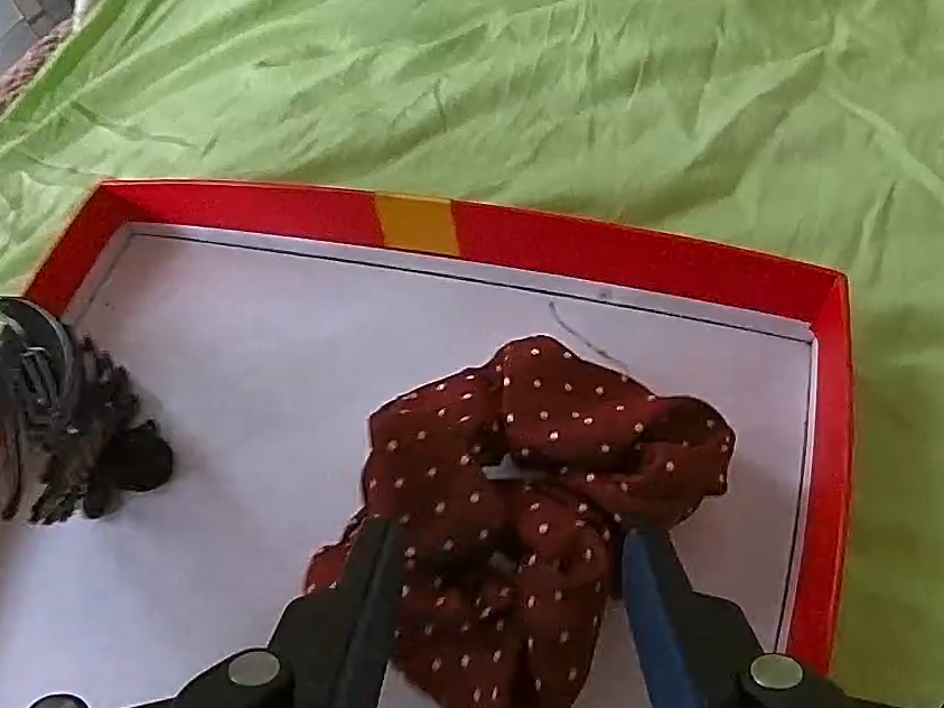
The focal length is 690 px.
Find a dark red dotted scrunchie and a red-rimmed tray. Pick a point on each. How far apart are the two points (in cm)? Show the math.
Dark red dotted scrunchie: pixel (534, 518), depth ≈ 14.0 cm
Red-rimmed tray: pixel (613, 243), depth ≈ 18.5 cm
Offset in the image plane ≈ 6.9 cm
Depth offset = 18.5 - 14.0 = 4.5 cm
Distance = √(offset in the image plane² + depth offset²) = √(6.9² + 4.5²) = 8.2 cm
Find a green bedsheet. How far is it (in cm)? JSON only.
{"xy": [747, 36], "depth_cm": 26.2}
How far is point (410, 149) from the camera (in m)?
0.253
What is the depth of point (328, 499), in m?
0.177
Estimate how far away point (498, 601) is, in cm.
13.4
